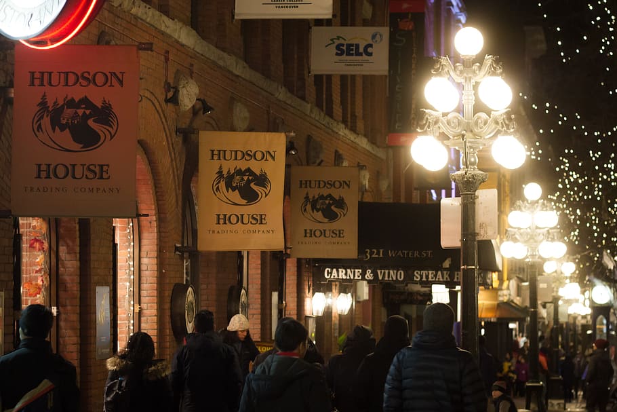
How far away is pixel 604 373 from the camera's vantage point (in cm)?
2519

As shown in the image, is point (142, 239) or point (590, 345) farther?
point (590, 345)

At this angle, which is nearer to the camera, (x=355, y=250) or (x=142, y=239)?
(x=142, y=239)

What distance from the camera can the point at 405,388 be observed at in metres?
8.23

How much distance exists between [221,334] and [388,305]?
2015 cm

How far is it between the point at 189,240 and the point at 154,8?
369 cm

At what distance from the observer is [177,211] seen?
16.3 metres

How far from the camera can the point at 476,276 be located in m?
13.2

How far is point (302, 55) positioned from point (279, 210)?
8.98 metres

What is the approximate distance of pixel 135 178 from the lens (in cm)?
1077

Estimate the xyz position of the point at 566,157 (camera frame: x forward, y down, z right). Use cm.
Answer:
(4494, -185, 989)

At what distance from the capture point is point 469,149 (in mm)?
13828

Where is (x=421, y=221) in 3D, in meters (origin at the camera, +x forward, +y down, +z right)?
(24.44, 0.33, 2.35)

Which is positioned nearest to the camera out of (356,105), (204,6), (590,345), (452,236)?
(452,236)

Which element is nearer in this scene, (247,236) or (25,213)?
(25,213)

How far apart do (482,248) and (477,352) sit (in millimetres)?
11577

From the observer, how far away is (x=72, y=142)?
1052 cm

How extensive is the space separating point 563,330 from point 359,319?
4186 centimetres

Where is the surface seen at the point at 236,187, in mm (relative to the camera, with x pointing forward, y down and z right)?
(15828, -247, -966)

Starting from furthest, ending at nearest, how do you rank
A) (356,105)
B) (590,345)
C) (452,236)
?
1. (590,345)
2. (356,105)
3. (452,236)

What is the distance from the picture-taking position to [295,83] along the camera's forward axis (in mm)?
23953

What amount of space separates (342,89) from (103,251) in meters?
17.0

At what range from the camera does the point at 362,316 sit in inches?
1281
